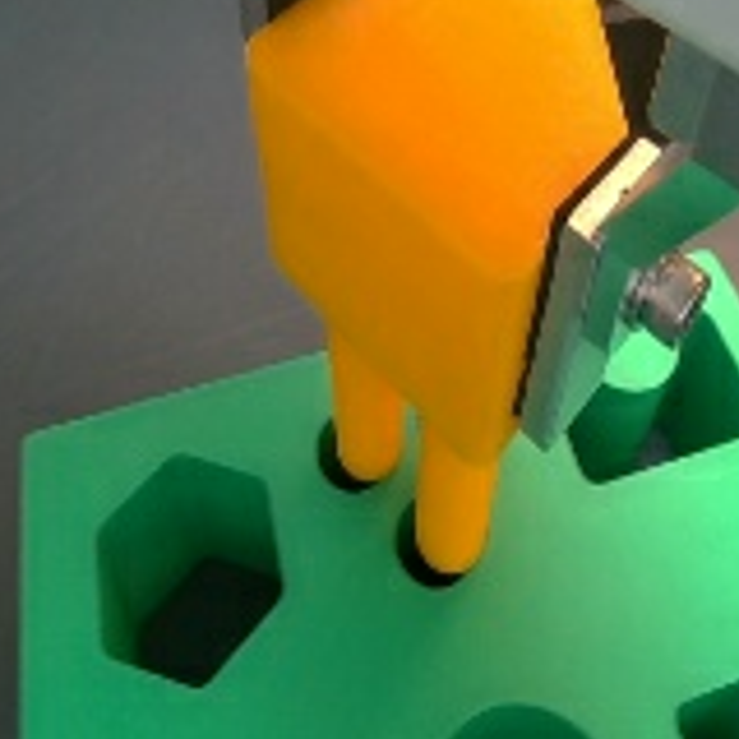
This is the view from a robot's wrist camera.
- Estimate how far from the lens the surface at <570, 431> is. (in cm) Tell me briefly.
- 24.4cm or so.
- Depth of the surface at <242, 579> from the viewer? (in cm) Answer in a sentence.
- The camera is 24.1cm from the surface at <242, 579>.
- From the surface at <570, 431>, how far is the surface at <150, 108>? (in cm) Tell me briefly.
- Around 23.6cm.
- I want to know how far the surface at <344, 80> is from the camera. (in cm) Tell me briefly.
- Around 12.7cm.
- Is the surface at <630, 219> in excess of 20cm from the lens?
- No
- In three-dimensional space, how far apart are the surface at <699, 630> and the surface at <344, 80>? (in cm) Answer in a sentence.
- I get 14.0cm.
